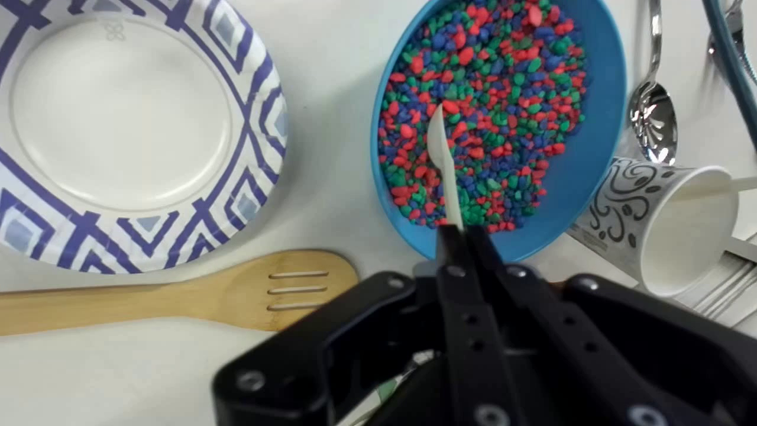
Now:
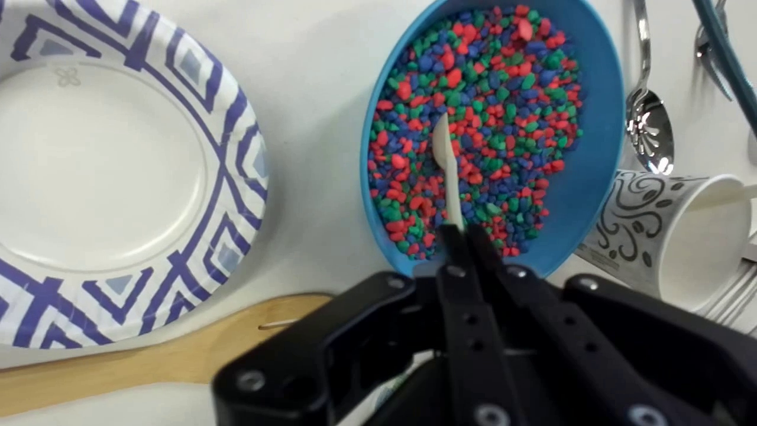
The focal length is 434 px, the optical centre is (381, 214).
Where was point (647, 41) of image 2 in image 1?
[658, 36]
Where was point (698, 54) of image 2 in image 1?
[710, 51]
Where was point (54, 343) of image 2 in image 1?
[92, 267]
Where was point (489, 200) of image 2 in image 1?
[490, 176]
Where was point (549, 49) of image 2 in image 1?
[557, 36]
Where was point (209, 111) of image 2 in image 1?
[238, 72]
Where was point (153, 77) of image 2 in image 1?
[190, 37]
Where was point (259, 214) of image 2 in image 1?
[277, 170]
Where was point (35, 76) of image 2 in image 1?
[87, 29]
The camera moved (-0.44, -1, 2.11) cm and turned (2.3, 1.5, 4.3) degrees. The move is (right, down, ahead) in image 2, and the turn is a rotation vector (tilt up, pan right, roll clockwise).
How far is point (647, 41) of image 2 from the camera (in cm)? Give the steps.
In image 1: (658, 36)
Lens distortion: small
With the camera's turn undone = (658, 36) rotated by (-2.3, -1.5, -4.3) degrees = (625, 40)
Shift in x = 625 - 647 = -22 px
Pixels from centre = 625 - 381 = 244 px
Depth = (focal length * move right - pixels from centre * move ahead) / shift = (434 * (-0.44) - 244 * 2.11) / (-22) = (-190.96 - 514.84) / (-22) = -705.8 / (-22) = 32.1 cm
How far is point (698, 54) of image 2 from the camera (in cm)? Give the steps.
In image 1: (710, 51)
Lens distortion: small
With the camera's turn undone = (710, 51) rotated by (-2.3, -1.5, -4.3) degrees = (676, 51)
Shift in x = 676 - 698 = -22 px
Pixels from centre = 676 - 381 = 295 px
Depth = (focal length * move right - pixels from centre * move ahead) / shift = (434 * (-0.44) - 295 * 2.11) / (-22) = (-190.96 - 622.45) / (-22) = -813.41 / (-22) = 37.0 cm
